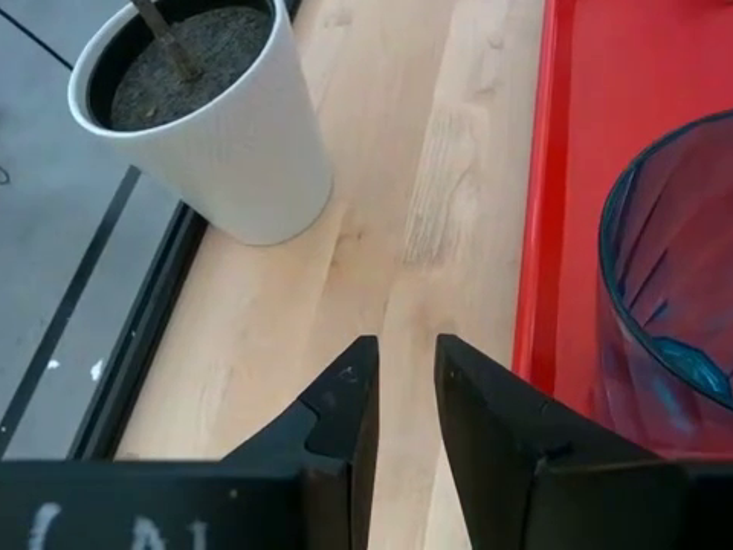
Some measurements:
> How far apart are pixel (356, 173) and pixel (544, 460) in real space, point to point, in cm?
roughly 33.4 cm
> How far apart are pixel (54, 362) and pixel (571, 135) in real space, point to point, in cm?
roughly 161.0 cm
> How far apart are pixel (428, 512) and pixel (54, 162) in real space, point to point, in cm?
roughly 216.6 cm
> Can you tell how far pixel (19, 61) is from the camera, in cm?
roughly 237.1 cm
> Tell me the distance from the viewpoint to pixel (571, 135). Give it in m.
roughly 0.339 m
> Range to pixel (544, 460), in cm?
roughly 5.7 cm
